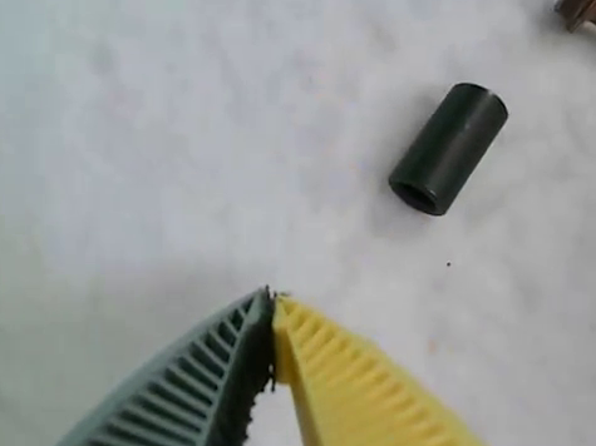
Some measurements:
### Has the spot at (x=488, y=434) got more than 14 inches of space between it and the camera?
No.

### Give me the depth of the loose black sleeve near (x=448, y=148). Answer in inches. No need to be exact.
Maybe 6 inches.

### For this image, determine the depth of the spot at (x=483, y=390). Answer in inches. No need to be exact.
Close to 6 inches.

